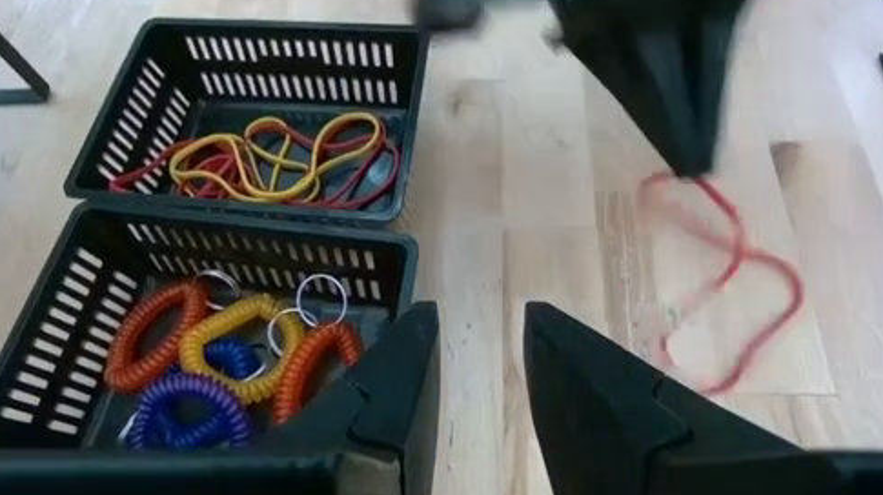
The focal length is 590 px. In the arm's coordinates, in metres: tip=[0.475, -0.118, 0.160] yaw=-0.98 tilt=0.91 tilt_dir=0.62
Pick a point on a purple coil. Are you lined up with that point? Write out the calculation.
Purple coil: at (157, 432)
Spot straight below the gripper: (464, 470)
Offset right in the image: about -0.128 m
Offset up in the image: about 0.012 m
Image right, in the arm's axes = (cos(yaw), sin(yaw)) = (cos(-0.98), sin(-0.98)) = (0.557, -0.830)
Image up, in the arm's axes = (-sin(yaw), cos(yaw)) = (0.830, 0.557)
Move = offset right * image right + offset up * image up = -0.128 * (0.557, -0.830) + 0.012 * (0.830, 0.557) = (-0.061, 0.113) m
New position = tip + move = (0.475, -0.118) + (-0.061, 0.113) = (0.414, -0.005) m
Length of the move = sqrt((-0.061)^2 + 0.113^2) = 0.128 m
Lined up (within 0.02 m)? 0.128 >= 0.02, so no
